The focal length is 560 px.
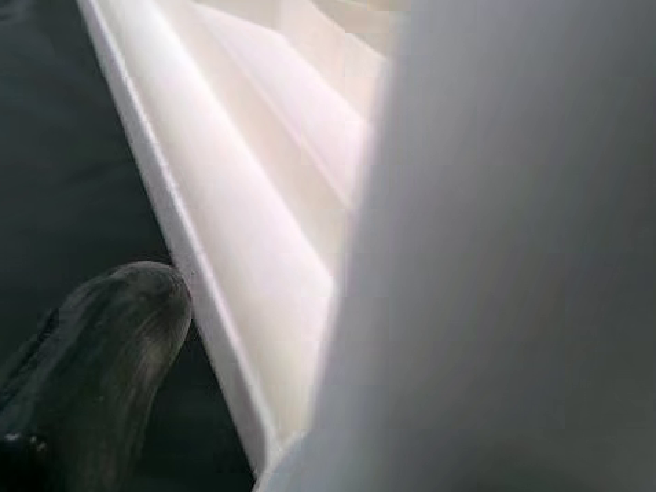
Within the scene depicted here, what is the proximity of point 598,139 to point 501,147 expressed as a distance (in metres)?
0.015

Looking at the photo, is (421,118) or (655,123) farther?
(421,118)

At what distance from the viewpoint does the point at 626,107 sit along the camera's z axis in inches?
3.14

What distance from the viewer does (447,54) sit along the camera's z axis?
3.97 inches

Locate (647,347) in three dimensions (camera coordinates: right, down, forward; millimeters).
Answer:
(46, 15, 84)

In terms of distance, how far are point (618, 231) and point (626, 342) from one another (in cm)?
1.6

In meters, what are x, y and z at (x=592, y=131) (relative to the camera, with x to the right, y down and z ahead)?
(0.038, -0.017, 0.083)

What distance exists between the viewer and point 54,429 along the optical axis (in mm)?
63

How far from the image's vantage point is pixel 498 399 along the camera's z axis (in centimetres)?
8.9

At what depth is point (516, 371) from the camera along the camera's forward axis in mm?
88

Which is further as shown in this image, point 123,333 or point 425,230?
point 425,230

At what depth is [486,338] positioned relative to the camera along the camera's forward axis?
91mm

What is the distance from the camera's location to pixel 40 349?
6.6 centimetres

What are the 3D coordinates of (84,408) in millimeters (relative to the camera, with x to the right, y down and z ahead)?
(-30, 20, 67)

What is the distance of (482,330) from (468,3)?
54mm

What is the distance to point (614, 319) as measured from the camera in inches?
3.31

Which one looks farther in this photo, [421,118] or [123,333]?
[421,118]

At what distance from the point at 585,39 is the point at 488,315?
4.4 cm

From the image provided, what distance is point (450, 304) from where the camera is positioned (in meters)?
0.096

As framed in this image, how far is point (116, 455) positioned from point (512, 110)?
0.077 metres

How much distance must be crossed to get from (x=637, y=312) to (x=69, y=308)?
8.0cm
